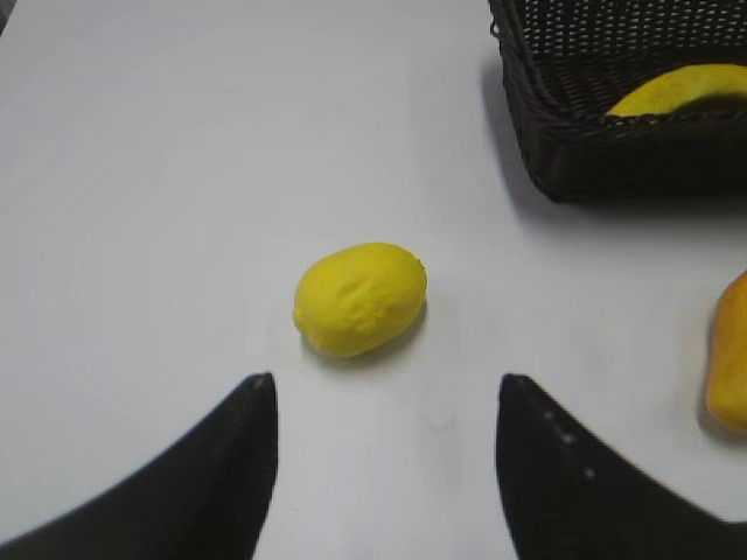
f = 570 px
Using the camera on my hand, how far up or down is the banana from where I point?
Estimate: 4.4 cm up.

Distance the end effector must still advance to draw level with the small rounded yellow fruit?
Around 19.5 cm to go.

Find the left/right offset of the banana relative to the tips of the gripper.
Probably 21.1 cm right.

